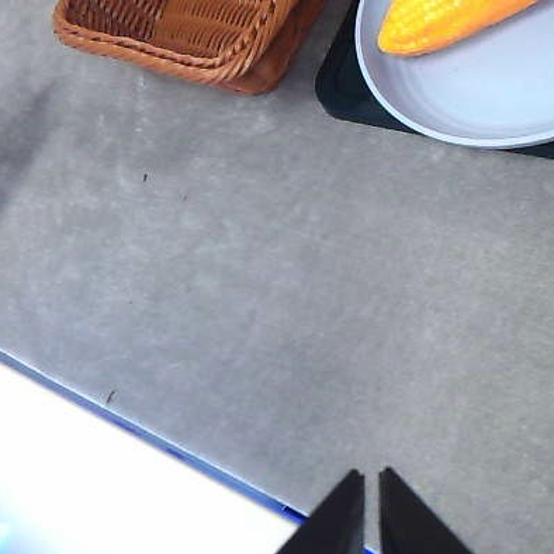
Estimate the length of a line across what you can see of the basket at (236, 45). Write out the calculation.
Physical span: about 15.0 cm
Opposite edges: (73, 47), (297, 47)
Span in pixels = 297 - 73 = 224 px
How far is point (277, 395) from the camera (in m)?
0.355
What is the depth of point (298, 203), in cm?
39.1
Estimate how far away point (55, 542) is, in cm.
37.6
